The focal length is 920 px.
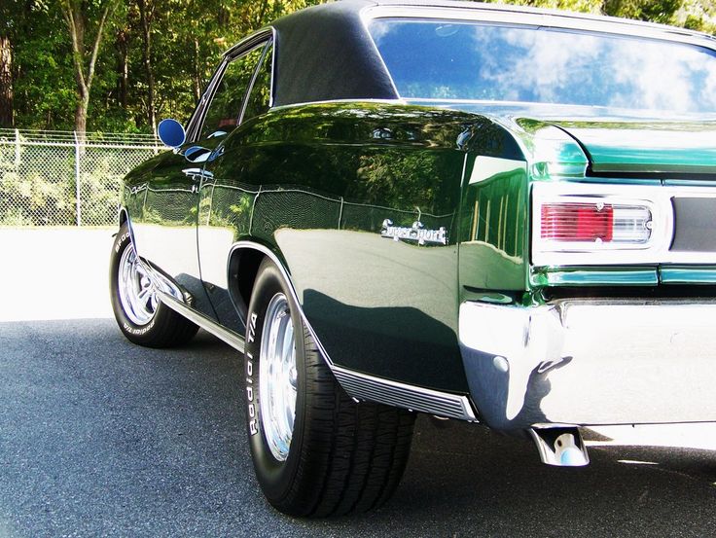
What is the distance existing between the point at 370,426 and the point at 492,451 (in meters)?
1.17

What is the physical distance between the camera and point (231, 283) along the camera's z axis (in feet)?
12.0

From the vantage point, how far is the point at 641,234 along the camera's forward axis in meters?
2.18

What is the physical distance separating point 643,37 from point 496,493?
1.93 m

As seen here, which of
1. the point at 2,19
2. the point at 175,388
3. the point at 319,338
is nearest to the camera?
the point at 319,338

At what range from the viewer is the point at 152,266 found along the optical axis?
506 cm

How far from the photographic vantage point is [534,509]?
3.20 m

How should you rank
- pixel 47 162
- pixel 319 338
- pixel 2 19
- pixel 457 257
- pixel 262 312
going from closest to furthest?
pixel 457 257
pixel 319 338
pixel 262 312
pixel 47 162
pixel 2 19

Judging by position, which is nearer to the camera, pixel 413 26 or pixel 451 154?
pixel 451 154

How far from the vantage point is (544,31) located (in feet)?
11.5

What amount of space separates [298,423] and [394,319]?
0.59m

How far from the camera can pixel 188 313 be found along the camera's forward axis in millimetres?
4574

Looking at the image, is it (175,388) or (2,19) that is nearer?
(175,388)

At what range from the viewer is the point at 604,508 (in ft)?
10.6

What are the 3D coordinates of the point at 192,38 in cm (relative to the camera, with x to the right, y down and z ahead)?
(-468, -650, 2603)

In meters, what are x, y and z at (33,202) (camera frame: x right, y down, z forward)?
(-5.90, -1.20, 16.78)

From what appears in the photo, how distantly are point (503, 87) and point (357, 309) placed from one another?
3.48 feet

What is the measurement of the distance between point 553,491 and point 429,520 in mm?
561

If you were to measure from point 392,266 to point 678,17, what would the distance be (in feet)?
95.7

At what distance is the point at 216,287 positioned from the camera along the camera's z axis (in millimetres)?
3879

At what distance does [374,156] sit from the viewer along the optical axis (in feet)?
8.61

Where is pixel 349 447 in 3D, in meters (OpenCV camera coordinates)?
(-0.03, 0.54, 2.82)

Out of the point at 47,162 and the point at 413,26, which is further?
the point at 47,162
